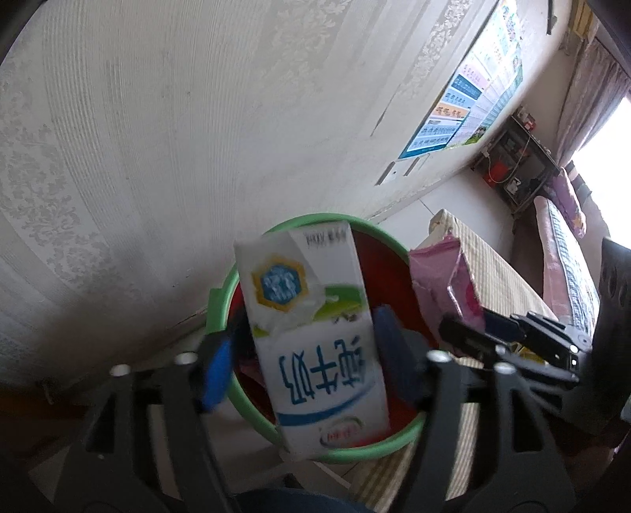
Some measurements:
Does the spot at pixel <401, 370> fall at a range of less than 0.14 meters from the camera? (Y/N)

Y

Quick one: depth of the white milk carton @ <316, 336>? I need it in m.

0.094 meters

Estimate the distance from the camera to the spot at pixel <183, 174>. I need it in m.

0.217 meters

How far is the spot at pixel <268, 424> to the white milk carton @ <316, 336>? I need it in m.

0.104 meters

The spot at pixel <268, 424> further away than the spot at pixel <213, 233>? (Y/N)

N

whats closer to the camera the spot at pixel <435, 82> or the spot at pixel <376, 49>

The spot at pixel <376, 49>

